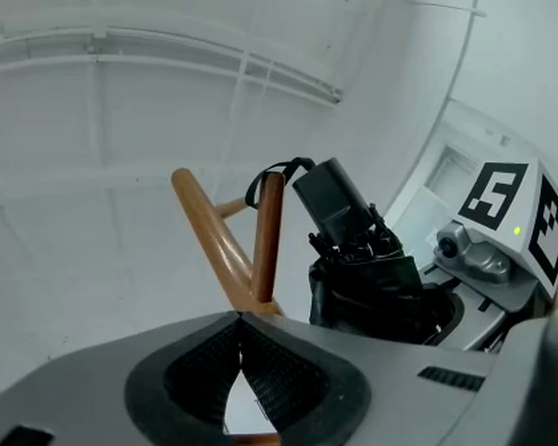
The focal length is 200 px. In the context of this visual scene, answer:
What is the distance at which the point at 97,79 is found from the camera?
100.3 centimetres

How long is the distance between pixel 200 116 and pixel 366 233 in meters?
2.19

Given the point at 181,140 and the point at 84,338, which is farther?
the point at 84,338

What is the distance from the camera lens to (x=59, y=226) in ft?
4.88

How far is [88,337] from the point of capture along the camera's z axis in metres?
2.59

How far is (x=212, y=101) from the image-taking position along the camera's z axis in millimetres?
1778

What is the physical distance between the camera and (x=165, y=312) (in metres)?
3.50

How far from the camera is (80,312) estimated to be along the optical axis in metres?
2.26

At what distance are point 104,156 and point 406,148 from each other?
322.7 centimetres

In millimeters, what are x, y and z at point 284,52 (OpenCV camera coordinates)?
(126, -1721, 1674)

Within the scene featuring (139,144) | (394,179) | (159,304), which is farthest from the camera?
(159,304)

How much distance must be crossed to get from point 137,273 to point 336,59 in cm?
417.9

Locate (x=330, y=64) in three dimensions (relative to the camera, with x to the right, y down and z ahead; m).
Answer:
(0.721, -1.933, 2.104)

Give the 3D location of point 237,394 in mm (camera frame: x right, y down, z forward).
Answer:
(-988, 5115, 4855)

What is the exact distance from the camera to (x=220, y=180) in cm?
244.6

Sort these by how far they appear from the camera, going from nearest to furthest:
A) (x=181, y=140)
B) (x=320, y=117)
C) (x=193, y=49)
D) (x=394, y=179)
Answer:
(x=193, y=49), (x=181, y=140), (x=394, y=179), (x=320, y=117)

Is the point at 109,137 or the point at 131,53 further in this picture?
the point at 109,137

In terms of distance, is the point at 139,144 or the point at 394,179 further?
the point at 394,179

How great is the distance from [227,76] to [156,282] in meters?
3.26

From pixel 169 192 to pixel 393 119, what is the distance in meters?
2.79

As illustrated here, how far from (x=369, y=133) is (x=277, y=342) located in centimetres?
276.9

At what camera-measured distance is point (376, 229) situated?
134mm

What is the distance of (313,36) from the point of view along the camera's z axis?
5.770 feet
